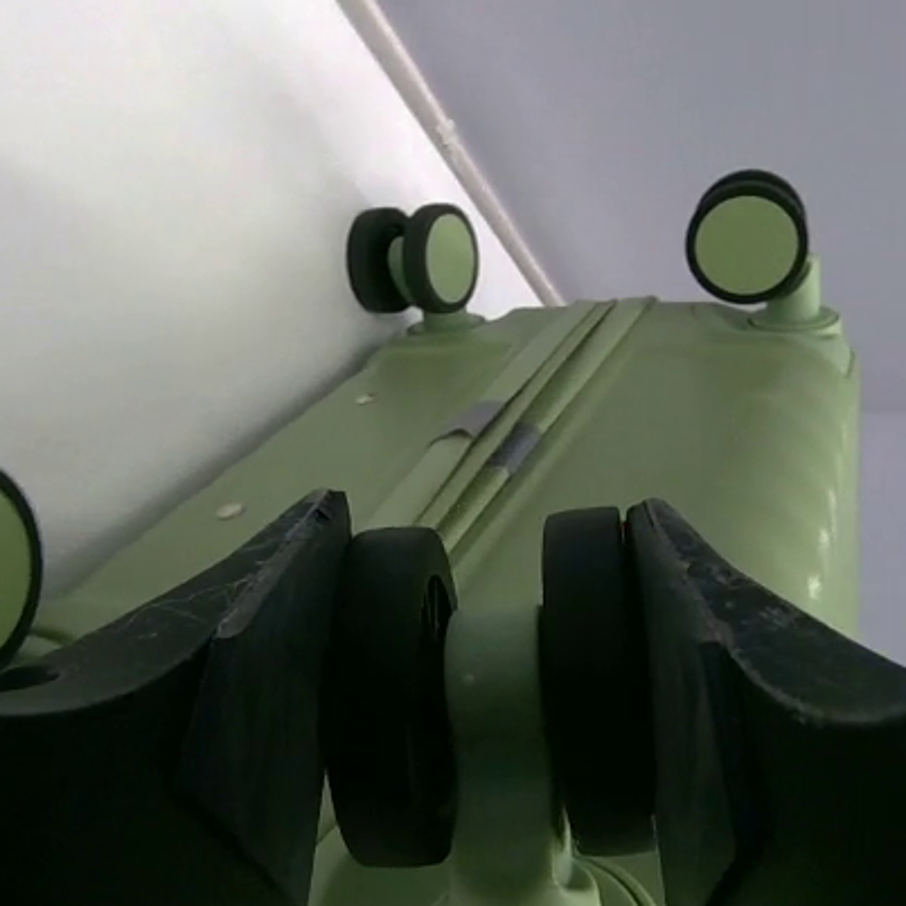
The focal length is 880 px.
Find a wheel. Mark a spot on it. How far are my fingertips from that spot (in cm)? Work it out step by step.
Where the fingertips would meet: pixel (492, 505), depth ≈ 14.9 cm
Wheel: pixel (438, 251), depth ≈ 42.9 cm
Forward = object depth - fingertip depth = 42.9 - 14.9 = 28.0 cm
Right of the fingertips ≈ -3.7 cm
Down from the fingertips ≈ -9.3 cm
Straight-line distance = sqrt(forward^2 + right^2 + down^2) = sqrt(28.0^2 + (-3.7)^2 + (-9.3)^2) = 29.7 cm
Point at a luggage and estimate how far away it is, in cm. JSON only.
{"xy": [478, 429], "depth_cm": 31.9}
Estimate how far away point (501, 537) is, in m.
0.267
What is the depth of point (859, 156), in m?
0.573
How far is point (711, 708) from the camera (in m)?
0.075
